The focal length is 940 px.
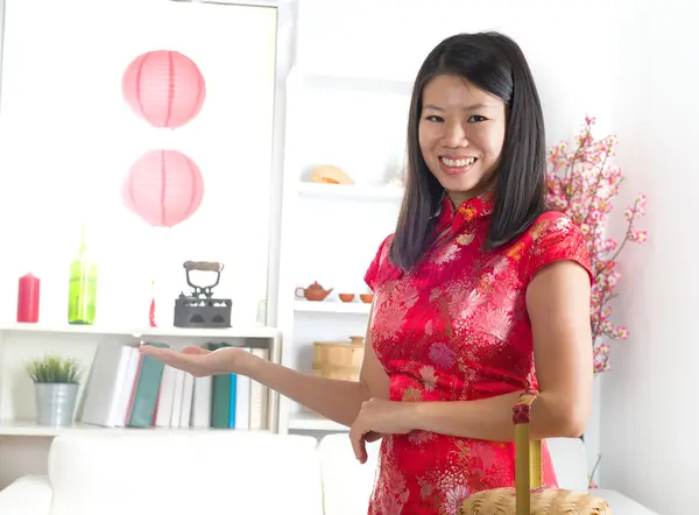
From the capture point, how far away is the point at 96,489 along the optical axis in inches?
104

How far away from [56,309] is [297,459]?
1.30m

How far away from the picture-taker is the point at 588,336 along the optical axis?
1.07 metres

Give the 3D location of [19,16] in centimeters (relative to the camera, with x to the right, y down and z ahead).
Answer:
(-129, -94, 368)

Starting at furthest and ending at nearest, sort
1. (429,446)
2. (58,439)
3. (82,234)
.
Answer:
(82,234) → (58,439) → (429,446)

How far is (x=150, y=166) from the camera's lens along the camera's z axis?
3.64 metres

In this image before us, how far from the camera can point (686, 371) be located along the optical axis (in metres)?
3.11

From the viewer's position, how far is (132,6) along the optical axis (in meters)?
3.75

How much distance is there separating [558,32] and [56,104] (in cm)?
204

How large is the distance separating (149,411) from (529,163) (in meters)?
2.46

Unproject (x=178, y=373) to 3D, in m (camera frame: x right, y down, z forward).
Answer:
(-0.61, 0.42, 3.38)

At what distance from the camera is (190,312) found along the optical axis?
11.3 ft

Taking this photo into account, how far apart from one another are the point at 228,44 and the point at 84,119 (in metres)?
0.65

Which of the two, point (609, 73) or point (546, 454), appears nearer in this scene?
point (546, 454)

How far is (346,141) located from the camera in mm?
3727

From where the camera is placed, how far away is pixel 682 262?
3.16 m

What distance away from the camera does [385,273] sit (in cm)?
133

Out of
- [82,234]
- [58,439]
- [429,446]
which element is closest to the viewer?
[429,446]

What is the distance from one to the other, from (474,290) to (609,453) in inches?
110

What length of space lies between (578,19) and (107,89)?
1923mm

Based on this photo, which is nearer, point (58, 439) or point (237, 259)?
point (58, 439)

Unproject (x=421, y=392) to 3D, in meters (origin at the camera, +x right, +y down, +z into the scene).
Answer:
(0.09, 0.17, 1.18)

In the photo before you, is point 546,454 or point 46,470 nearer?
point 546,454
